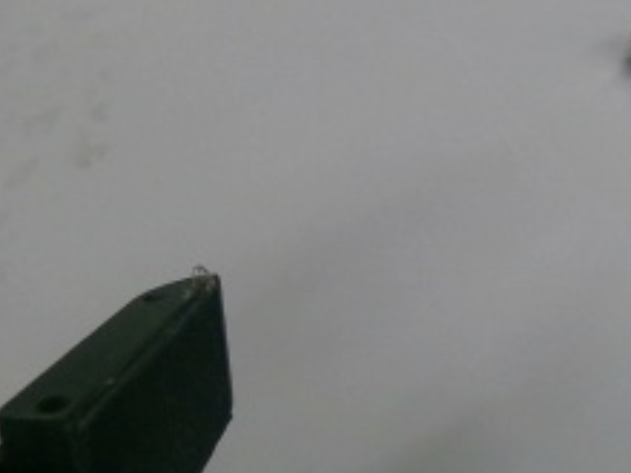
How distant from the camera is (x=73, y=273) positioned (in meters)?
0.201

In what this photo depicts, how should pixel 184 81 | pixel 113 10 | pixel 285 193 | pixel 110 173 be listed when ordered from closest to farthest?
pixel 285 193 < pixel 110 173 < pixel 184 81 < pixel 113 10

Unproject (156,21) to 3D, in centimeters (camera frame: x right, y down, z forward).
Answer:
(-6.5, -9.0, 28.2)

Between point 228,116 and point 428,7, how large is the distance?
9.6 cm

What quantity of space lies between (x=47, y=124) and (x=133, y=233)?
2.77 inches

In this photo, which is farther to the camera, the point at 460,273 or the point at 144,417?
the point at 460,273

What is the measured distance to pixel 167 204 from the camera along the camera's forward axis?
0.696 feet

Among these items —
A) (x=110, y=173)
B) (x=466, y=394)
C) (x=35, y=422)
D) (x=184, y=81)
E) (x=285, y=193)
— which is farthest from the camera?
(x=184, y=81)

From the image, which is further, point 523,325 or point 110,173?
point 110,173

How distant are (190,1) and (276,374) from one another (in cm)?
18.9

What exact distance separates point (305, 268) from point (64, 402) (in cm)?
11.9

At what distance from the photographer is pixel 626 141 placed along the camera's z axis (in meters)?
0.193

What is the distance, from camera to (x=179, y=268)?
0.639 ft

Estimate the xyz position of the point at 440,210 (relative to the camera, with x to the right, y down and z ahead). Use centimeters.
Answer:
(3.9, -0.8, 18.9)

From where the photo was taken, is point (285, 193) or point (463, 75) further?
point (463, 75)

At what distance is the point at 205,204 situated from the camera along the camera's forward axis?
20.9 cm

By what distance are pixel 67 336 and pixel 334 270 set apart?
76 mm

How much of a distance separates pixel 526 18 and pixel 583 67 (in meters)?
0.038

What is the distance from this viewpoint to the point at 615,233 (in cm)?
17.1

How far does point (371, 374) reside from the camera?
0.160 metres

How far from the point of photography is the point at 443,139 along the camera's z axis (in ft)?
0.685

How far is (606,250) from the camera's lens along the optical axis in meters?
0.168

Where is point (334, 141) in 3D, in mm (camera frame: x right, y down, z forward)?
(7, -32, 217)
